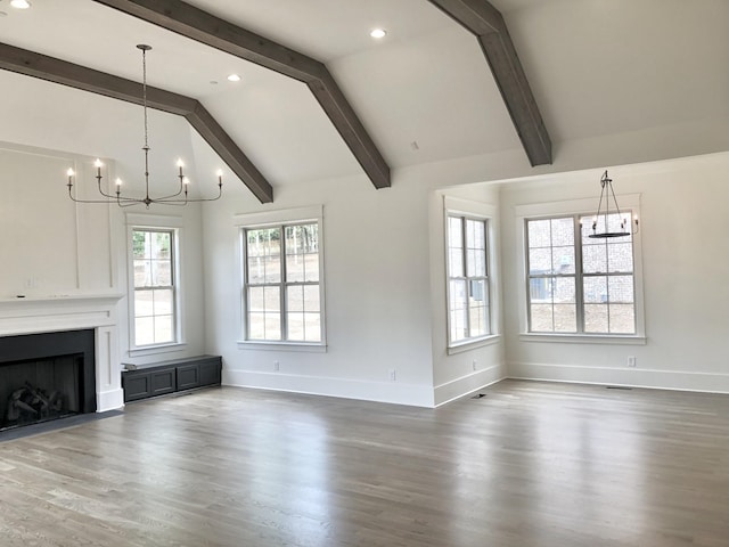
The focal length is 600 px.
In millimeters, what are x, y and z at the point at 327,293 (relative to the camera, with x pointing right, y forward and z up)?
(-466, 7500, -251)

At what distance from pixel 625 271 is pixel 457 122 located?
3.17 meters

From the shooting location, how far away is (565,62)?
5.18 m

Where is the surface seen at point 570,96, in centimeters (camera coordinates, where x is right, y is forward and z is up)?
(189, 548, 163)

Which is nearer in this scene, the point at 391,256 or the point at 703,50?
the point at 703,50

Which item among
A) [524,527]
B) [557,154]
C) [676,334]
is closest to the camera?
[524,527]

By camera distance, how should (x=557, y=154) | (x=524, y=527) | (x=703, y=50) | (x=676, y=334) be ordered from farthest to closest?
(x=676, y=334) → (x=557, y=154) → (x=703, y=50) → (x=524, y=527)

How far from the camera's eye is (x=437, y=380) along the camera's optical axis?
673 cm

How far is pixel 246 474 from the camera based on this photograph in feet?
14.7

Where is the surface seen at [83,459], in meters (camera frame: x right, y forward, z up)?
(-2.35, 4.98, -1.56)

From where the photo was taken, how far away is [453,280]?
734 centimetres

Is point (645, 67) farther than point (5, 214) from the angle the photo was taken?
No

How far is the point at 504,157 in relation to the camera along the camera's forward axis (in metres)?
6.28

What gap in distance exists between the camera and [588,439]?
5168mm

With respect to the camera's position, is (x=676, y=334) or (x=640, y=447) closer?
(x=640, y=447)

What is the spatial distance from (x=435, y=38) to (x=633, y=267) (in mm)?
4033

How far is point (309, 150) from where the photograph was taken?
23.3ft

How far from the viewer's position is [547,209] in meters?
8.04

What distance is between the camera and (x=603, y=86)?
530cm

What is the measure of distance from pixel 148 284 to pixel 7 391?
7.42 feet

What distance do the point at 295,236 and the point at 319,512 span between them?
15.5 ft

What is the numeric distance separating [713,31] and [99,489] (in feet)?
18.8

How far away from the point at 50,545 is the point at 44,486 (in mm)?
1133
